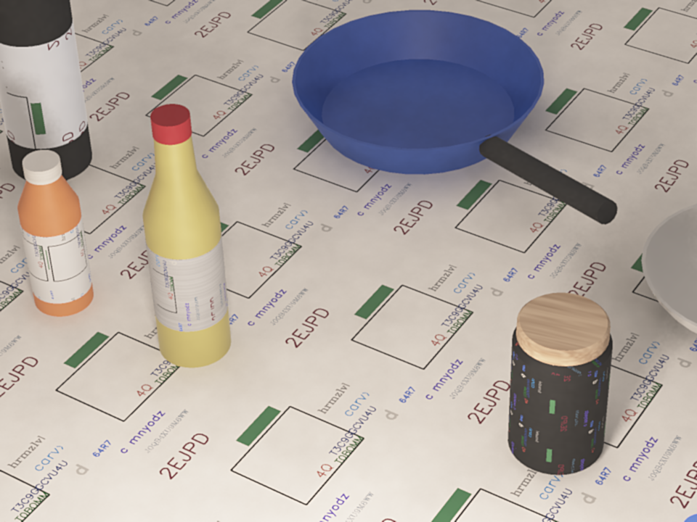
Query: If you measured from the camera, how much farther would the pan at (431, 98) be than the spot at (549, 359)?
Result: 0.46 m
Query: is the bottle at (184, 249) further away than 0.8 m from cam
Answer yes or no.
Result: yes
Query: Please determine whether the spot at (76, 260) is closer to the camera than the jar at (559, 383). Answer yes or no.
Result: no
Query: Now determine: the spot at (147, 222) or the spot at (400, 1), which is farther from the camera?
Result: the spot at (400, 1)
Query: What's the camera depth reading for the spot at (186, 236)?
Result: 1.38 m
Query: What is the distance between the camera and the spot at (5, 95)?
Result: 1.61 m
Query: What's the range from the camera to the spot at (514, 391)?
Result: 1.33 m
Query: how far the bottle at (184, 249) from the jar at (559, 383)
Result: 0.31 m
